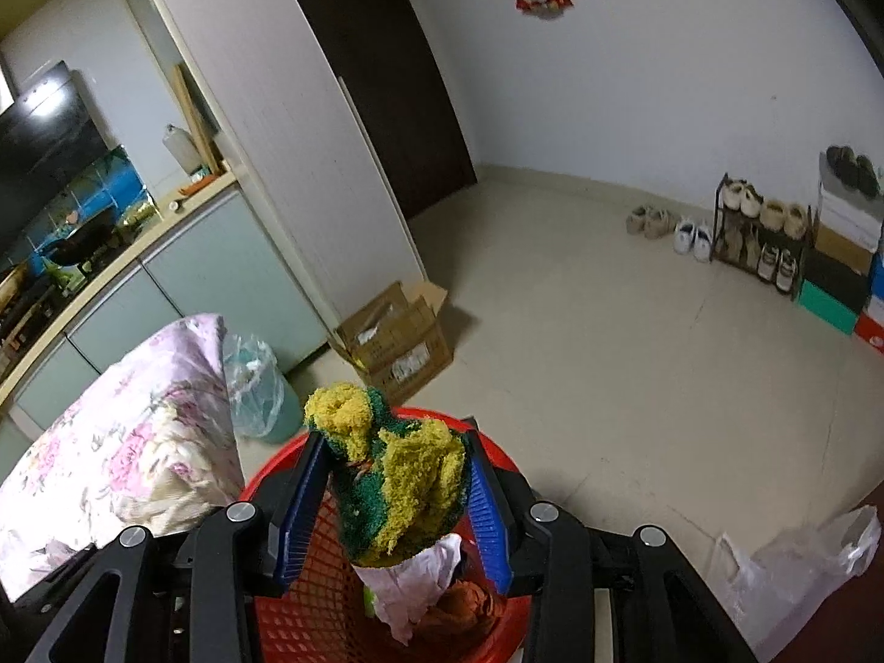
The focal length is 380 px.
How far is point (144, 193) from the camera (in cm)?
124.0
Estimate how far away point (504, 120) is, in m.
1.698
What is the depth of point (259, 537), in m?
0.072
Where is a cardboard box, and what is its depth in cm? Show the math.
Pixel: (395, 342)
Opposite edges: (359, 374), (443, 304)
Size in the image = sqrt((443 - 359)^2 + (374 - 304)^2) = 109 px
Physical size ≈ 30.8 cm
Distance from the camera = focal length * physical size / size in the image = 380 * 30.8 / 109 = 107.4 cm
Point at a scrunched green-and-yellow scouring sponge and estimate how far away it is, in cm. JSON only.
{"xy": [401, 485], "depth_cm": 10.2}
